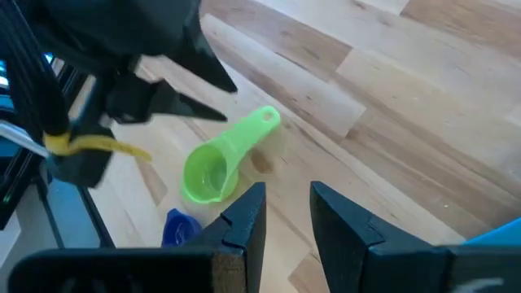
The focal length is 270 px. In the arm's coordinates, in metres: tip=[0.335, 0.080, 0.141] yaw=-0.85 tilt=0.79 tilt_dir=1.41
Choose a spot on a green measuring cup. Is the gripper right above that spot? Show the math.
Green measuring cup: at (210, 171)
Where the gripper would land: (369, 200)
Error right in the image ≈ -0.162 m
Error up in the image ≈ 0.033 m
Image right, in the arm's axes = (cos(yaw), sin(yaw)) = (cos(-0.85), sin(-0.85)) = (0.660, -0.751)
Image up, in the arm's axes = (-sin(yaw), cos(yaw)) = (0.751, 0.660)
Move = error right × image right + error up × image up = -0.162 × (0.660, -0.751) + 0.033 × (0.751, 0.660) = (-0.082, 0.143) m
Goal = tip + move = (0.335, 0.080) + (-0.082, 0.143) = (0.253, 0.223) m
Length of the move = √((-0.082)² + 0.143²) = 0.165 m
Lined up (within 0.02 m)? 0.165 ≥ 0.02, so no
